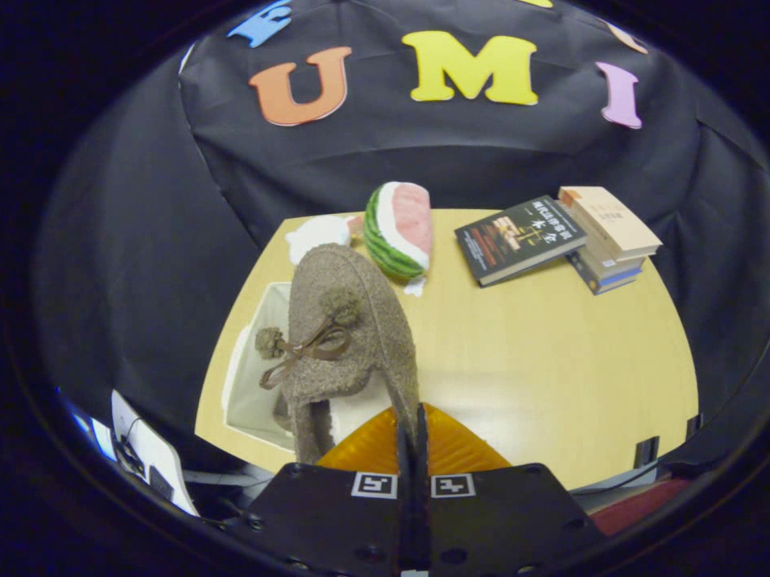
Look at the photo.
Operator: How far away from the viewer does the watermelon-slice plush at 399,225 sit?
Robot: Around 50.3 cm.
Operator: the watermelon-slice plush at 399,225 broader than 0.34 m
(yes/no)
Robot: no
